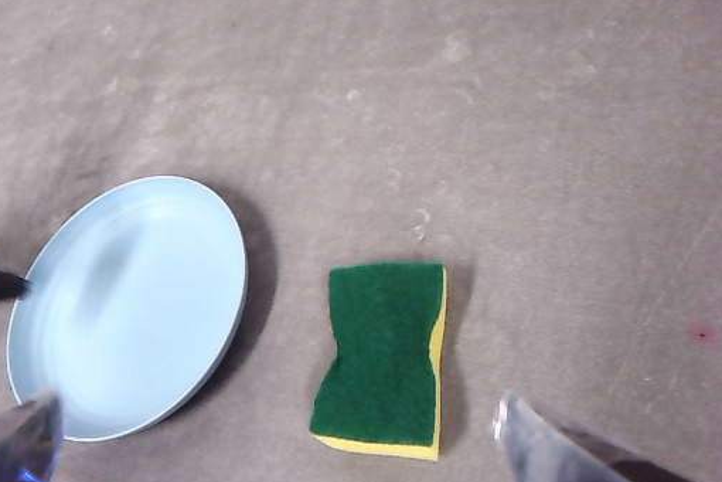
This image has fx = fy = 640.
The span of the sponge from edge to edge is 5.8 centimetres.
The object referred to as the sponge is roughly 10.3 centimetres long.
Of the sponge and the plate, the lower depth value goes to the sponge.
